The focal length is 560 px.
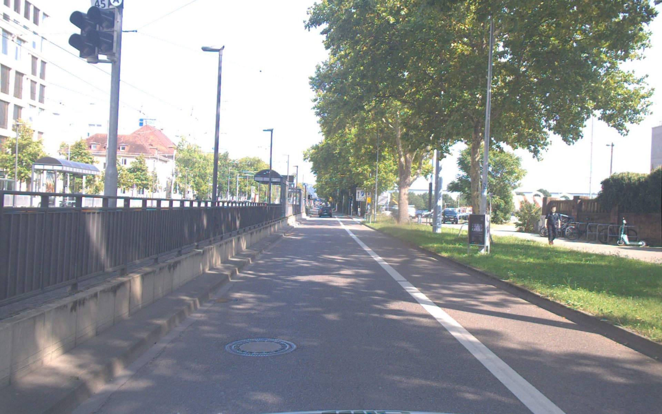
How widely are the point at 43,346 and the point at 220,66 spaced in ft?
33.6

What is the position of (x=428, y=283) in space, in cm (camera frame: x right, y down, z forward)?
(188, 155, 1135)

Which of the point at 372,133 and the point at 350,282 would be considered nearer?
the point at 350,282

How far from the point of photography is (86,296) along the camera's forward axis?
5417mm

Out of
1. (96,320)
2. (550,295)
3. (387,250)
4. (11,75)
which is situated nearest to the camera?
(96,320)

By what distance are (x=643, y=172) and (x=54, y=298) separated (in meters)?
28.3

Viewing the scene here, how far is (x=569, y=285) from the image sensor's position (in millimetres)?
10054

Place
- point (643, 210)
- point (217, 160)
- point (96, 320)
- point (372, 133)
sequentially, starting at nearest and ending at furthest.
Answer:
point (96, 320) < point (217, 160) < point (643, 210) < point (372, 133)

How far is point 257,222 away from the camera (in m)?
21.8

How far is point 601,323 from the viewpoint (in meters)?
7.30

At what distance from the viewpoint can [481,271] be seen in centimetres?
1272

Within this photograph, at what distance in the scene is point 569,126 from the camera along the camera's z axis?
24596 mm

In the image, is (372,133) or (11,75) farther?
(11,75)

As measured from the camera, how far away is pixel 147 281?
24.3 feet

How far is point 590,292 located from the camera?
9020 millimetres

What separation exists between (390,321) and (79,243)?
4.01 metres

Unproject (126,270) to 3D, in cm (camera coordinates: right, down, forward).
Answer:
(-263, 79, 697)

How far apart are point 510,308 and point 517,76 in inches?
577

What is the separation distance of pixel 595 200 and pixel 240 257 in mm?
25030

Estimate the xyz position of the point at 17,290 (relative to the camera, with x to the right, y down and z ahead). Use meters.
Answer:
(-2.54, 0.66, 4.44)

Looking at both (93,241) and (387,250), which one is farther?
(387,250)

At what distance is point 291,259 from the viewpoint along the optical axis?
15746 mm

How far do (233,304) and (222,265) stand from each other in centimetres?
413
